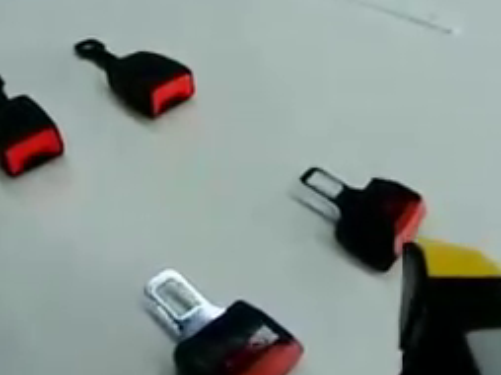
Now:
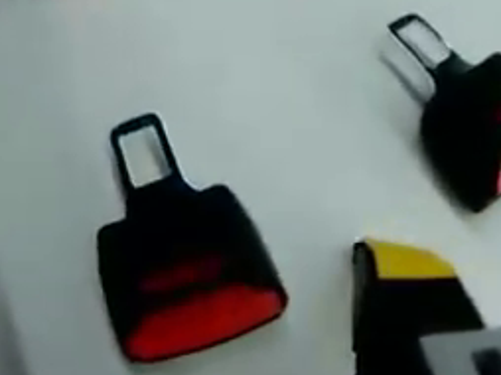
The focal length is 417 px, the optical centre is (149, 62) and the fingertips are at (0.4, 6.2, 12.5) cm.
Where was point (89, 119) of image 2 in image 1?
[110, 282]
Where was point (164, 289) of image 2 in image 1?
[239, 361]
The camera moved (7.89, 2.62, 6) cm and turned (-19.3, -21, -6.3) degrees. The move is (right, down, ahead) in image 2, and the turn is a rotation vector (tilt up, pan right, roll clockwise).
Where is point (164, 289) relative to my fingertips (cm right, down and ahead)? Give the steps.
Same point in image 1: (239, 361)
Lens distortion: large, but it has little effect on this depth
Corrected for the turn = (239, 361) rotated by (19.3, 21, 6.3) degrees = (362, 223)
Disparity in x = 362 - 164 = 198 px
Pixels from centre = 362 - 149 = 213 px
Depth = (focal length · move right - pixels from centre · move ahead) / disparity = (417 · 7.89 - 213 · 6) / 198 = (3290.13 - 1278) / 198 = 2012.13 / 198 = 10.2 cm
Right of the camera ≈ 0.4 cm
Down from the camera ≈ 6.2 cm
Offset = (right, down, depth) - fingertips = (0.4, 6.2, 10.2) - (0.4, 6.2, 12.5) = (0.0, 0.0, -2.3) cm
Would closing now pinch that exact spot? yes
